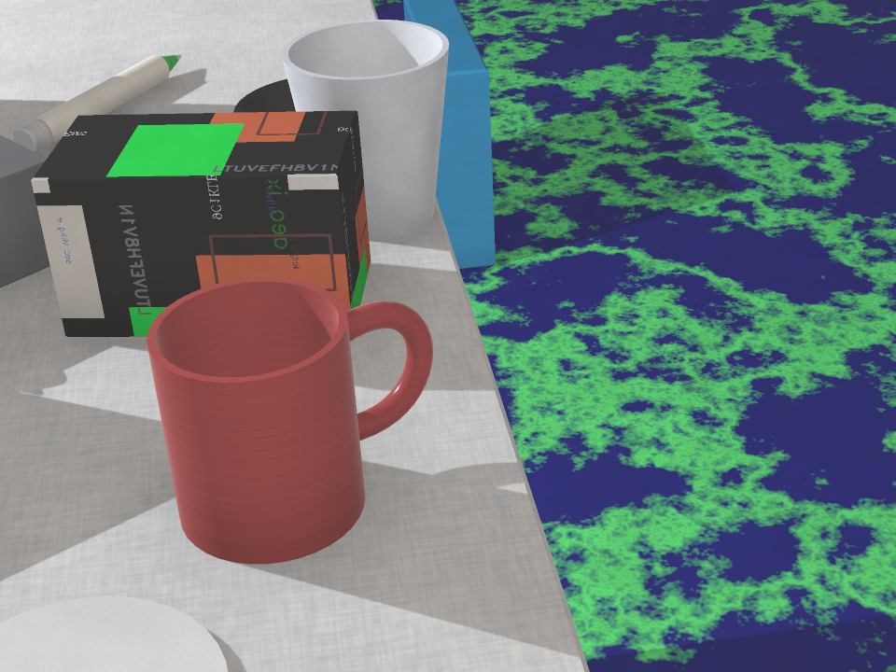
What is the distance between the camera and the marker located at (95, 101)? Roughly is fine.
~33 inches.

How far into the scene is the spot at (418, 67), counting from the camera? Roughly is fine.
~25 inches.

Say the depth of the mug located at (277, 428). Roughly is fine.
~18 inches.

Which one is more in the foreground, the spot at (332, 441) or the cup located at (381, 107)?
The spot at (332, 441).

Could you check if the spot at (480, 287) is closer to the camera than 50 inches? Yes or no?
No.

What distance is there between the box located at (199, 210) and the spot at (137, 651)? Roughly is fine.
~8 inches.

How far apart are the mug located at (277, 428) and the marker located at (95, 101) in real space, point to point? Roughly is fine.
~17 inches.

